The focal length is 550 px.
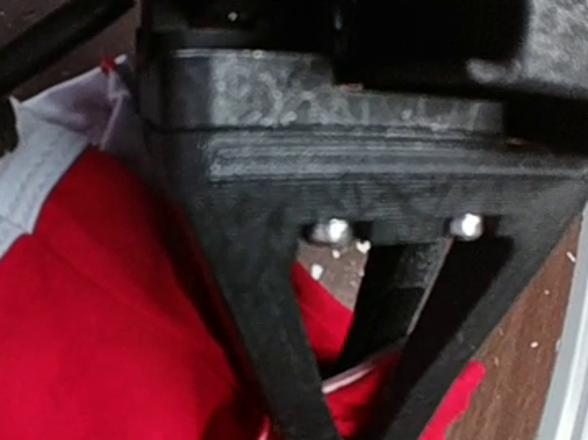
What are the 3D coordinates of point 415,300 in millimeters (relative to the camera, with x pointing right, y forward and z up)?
(25, 109, -16)

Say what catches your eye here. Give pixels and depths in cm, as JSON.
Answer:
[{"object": "underwear", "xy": [20, 437], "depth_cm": 7.6}]

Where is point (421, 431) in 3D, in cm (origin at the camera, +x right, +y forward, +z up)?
(2.5, 10.0, -4.1)

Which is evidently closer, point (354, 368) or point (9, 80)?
point (9, 80)

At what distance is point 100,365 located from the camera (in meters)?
0.088

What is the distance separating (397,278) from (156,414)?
0.175ft

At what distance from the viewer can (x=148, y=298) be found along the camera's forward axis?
9.6 centimetres

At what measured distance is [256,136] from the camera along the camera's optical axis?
0.062 metres

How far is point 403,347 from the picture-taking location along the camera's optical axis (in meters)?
0.099

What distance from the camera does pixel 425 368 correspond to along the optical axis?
94mm

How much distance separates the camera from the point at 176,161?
0.062m

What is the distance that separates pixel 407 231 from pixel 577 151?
0.026 meters

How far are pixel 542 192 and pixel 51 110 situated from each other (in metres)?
0.104

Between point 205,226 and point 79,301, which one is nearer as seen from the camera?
point 205,226

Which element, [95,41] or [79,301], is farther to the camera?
[95,41]

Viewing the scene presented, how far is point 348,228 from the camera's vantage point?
0.073 metres

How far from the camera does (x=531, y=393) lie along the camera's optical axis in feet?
0.596

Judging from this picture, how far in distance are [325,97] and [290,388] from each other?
46mm
